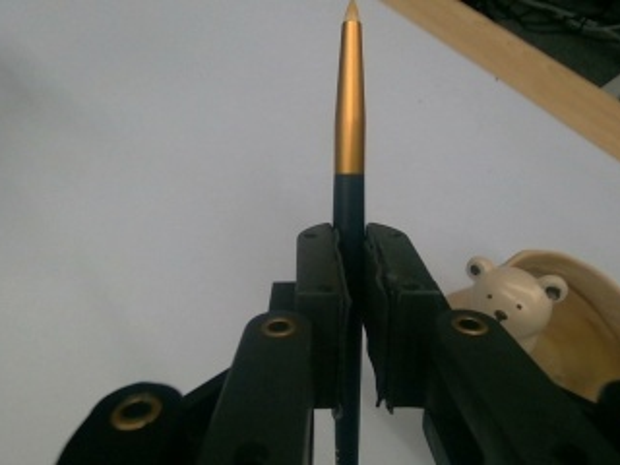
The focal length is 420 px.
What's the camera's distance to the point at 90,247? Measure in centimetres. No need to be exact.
Approximately 26 cm.
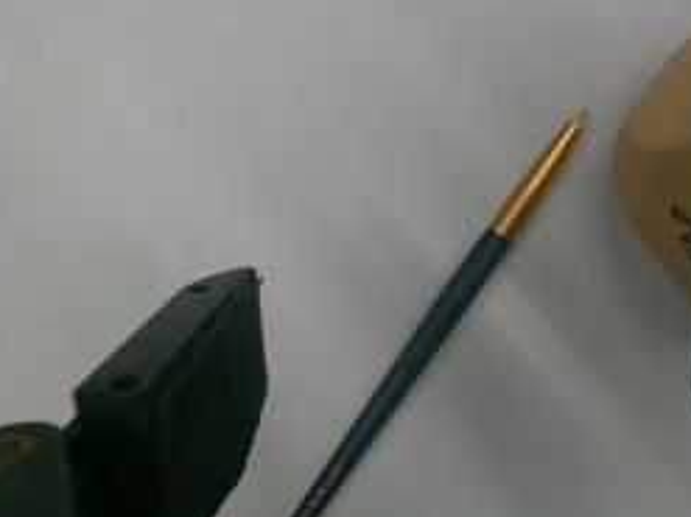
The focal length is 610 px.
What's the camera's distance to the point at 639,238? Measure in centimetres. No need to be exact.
Approximately 15 cm.
